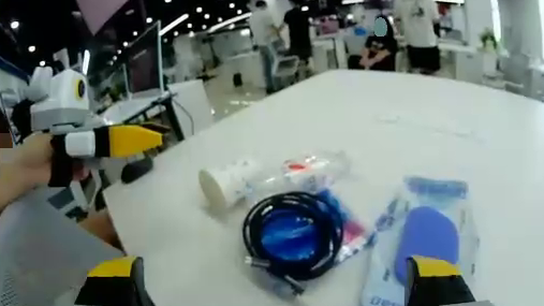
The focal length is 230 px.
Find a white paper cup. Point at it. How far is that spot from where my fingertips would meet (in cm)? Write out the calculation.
Where the fingertips would meet: at (290, 253), depth: about 12.8 cm
White paper cup: at (225, 184), depth: about 30.3 cm
Ahead = object depth - fingertip depth = 30.3 - 12.8 = 17.5 cm
Right of the fingertips: about -7.4 cm
Down from the fingertips: about -2.4 cm
Total distance = sqrt(ahead^2 + right^2 + down^2) = sqrt(17.5^2 + (-7.4)^2 + (-2.4)^2) = 19.2 cm
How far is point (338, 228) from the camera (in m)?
0.239
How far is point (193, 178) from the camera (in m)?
0.438
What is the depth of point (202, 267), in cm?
24.7
